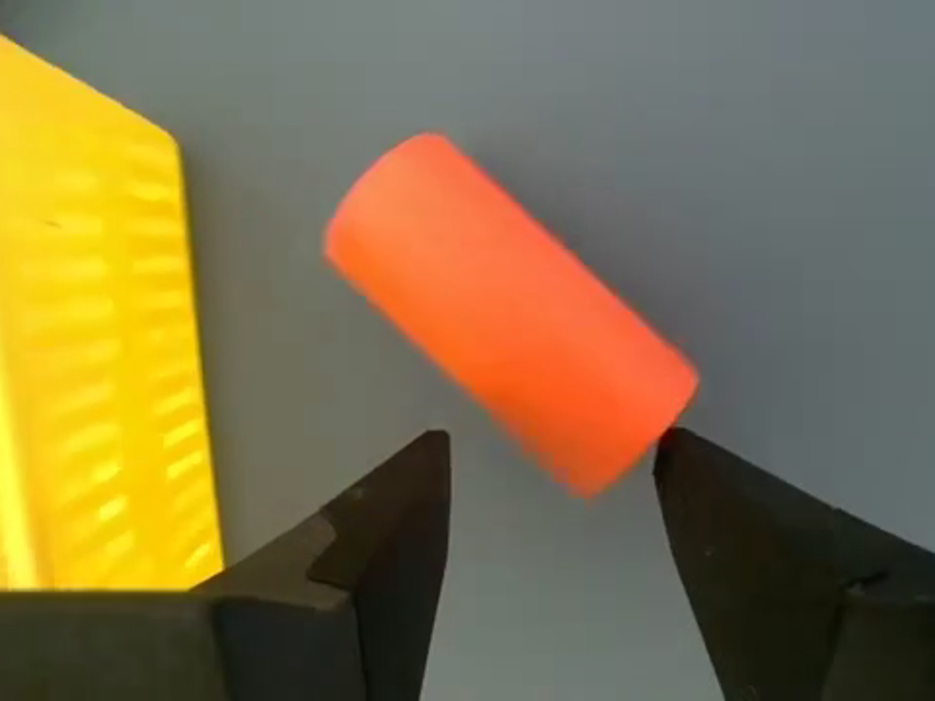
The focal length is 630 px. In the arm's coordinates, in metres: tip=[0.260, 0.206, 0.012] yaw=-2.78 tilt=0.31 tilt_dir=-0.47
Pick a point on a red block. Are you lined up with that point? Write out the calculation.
Red block: at (507, 310)
Where the gripper would land: (554, 466)
Gap right in the picture ~ -0.006 m
Gap up in the picture ~ 0.027 m
Picture right, in the arm's axes = (cos(yaw), sin(yaw)) = (cos(-2.78), sin(-2.78)) = (-0.935, -0.354)
Picture up, in the arm's axes = (-sin(yaw), cos(yaw)) = (0.354, -0.935)
Move = gap right * picture right + gap up * picture up = -0.006 * (-0.935, -0.354) + 0.027 * (0.354, -0.935) = (0.015, -0.023) m
Target = tip + move = (0.260, 0.206) + (0.015, -0.023) = (0.275, 0.183) m
Length of the move = sqrt(0.015**2 + (-0.023)**2) = 0.027 m
Lined up (within 0.02 m)? 0.027 >= 0.02, so no
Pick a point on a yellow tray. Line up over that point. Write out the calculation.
Yellow tray: at (36, 351)
Where the gripper would land: (554, 466)
Gap right in the picture ~ -0.081 m
Gap up in the picture ~ 0.021 m
Picture right, in the arm's axes = (cos(yaw), sin(yaw)) = (cos(-2.78), sin(-2.78)) = (-0.935, -0.354)
Picture up, in the arm's axes = (-sin(yaw), cos(yaw)) = (0.354, -0.935)
Move = gap right * picture right + gap up * picture up = -0.081 * (-0.935, -0.354) + 0.021 * (0.354, -0.935) = (0.083, 0.009) m
Target = tip + move = (0.260, 0.206) + (0.083, 0.009) = (0.343, 0.215) m
Length of the move = sqrt(0.083**2 + 0.009**2) = 0.083 m
Lined up before moving (within 0.02 m)? 0.083 >= 0.02, so no
